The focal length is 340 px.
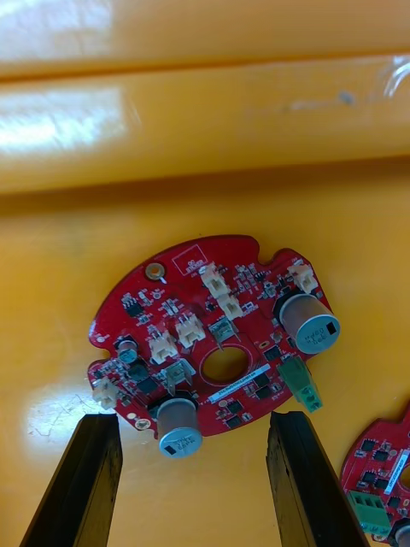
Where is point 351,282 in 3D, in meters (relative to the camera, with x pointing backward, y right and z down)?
(-0.132, 0.061, 0.007)

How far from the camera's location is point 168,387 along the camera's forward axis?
127 millimetres

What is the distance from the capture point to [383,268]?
5.19 inches

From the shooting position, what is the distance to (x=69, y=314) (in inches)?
4.93

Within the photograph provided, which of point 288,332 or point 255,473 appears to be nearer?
point 288,332

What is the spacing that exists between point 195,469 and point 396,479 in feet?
0.327

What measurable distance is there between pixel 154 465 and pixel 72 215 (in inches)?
4.61

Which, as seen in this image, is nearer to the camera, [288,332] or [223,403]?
[288,332]

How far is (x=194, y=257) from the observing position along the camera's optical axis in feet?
0.363

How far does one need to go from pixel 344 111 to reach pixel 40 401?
0.144 m

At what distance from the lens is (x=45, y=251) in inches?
4.61

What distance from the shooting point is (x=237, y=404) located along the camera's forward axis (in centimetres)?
14.1

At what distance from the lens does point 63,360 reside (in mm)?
131

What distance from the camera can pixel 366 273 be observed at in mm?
132

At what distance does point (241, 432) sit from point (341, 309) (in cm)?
7.1

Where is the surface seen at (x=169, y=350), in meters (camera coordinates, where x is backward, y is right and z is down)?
(-0.113, -0.009, 0.029)

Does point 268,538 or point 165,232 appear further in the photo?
point 268,538

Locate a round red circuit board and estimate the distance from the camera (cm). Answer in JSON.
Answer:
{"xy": [213, 342], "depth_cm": 12.4}
